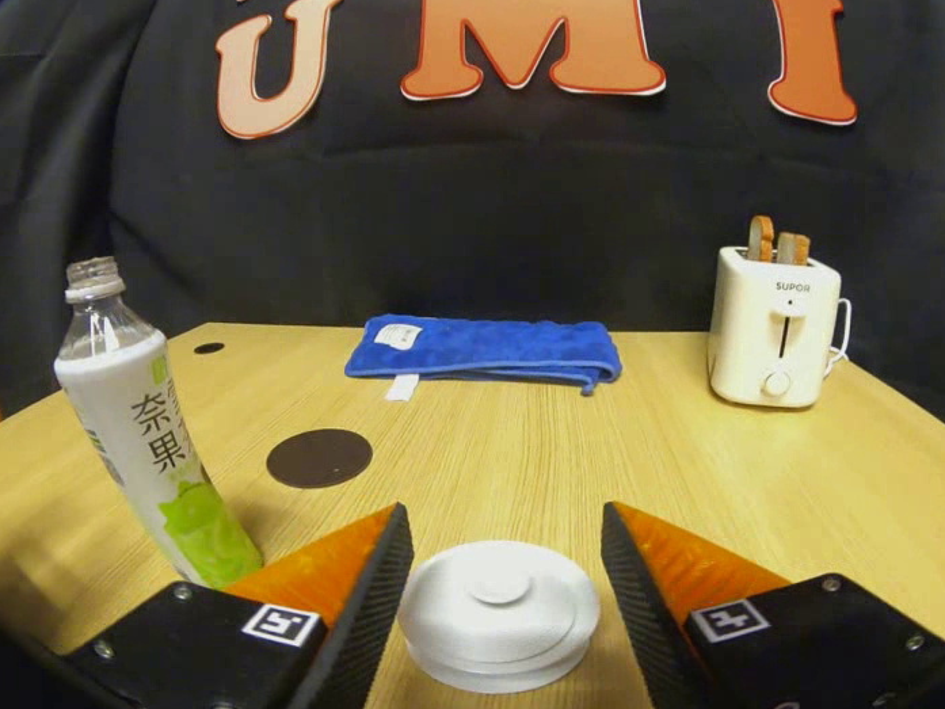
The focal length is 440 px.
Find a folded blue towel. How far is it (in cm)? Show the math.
Location: (483, 347)
Opposite edges: (355, 349), (620, 360)
Size in the image = √((620 − 355)² + (360 − 349)²) = 265 px
Real size ≈ 36.8 cm
Depth = focal length × real size / size in the image = 440 × 36.8 / 265 = 61.1 cm
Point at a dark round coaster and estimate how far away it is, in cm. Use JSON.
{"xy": [319, 458], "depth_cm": 35.3}
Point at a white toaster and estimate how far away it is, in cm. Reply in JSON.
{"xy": [776, 326], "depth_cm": 38.4}
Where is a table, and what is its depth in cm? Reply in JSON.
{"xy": [848, 473], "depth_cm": 26.4}
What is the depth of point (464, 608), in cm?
12.6
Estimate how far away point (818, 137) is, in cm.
48.7
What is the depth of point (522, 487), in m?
0.317
